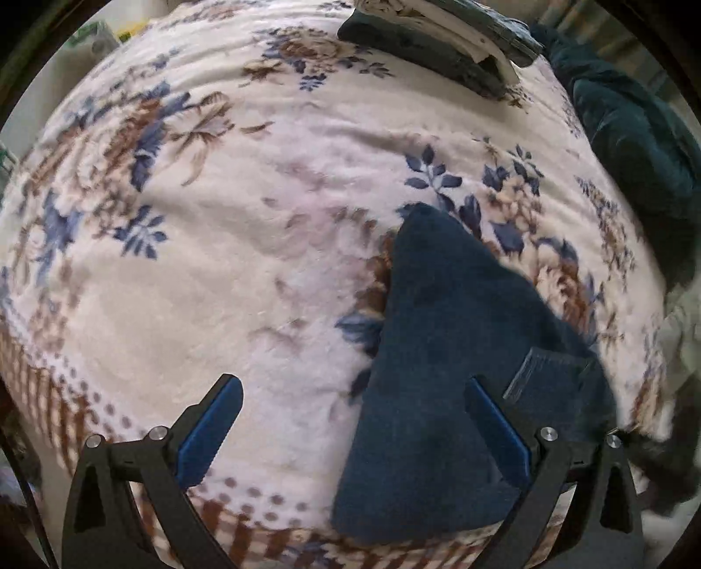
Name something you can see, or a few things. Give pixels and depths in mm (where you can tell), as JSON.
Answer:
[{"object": "pants", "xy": [438, 350], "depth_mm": 199}, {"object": "dark green garment", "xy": [635, 144]}, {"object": "blanket", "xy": [197, 285], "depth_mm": 187}]

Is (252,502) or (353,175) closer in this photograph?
(252,502)

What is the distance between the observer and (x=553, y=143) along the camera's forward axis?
0.312m

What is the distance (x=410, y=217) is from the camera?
0.227 meters

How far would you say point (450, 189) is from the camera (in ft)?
0.810

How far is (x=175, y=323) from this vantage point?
177 millimetres

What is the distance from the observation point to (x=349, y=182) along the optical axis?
228 millimetres

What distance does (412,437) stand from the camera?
0.176 meters

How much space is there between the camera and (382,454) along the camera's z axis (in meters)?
0.171

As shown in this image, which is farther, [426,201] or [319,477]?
[426,201]

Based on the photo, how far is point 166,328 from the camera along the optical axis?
0.174 meters

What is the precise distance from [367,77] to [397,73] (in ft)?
0.177

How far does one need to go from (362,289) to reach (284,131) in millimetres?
180

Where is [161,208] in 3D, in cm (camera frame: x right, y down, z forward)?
(-18.0, -8.4, 19.4)

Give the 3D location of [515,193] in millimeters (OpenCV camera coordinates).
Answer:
(198, -128, 267)

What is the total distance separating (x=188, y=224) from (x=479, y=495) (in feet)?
1.130

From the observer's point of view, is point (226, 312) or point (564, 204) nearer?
point (226, 312)

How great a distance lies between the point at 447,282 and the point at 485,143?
0.217 meters
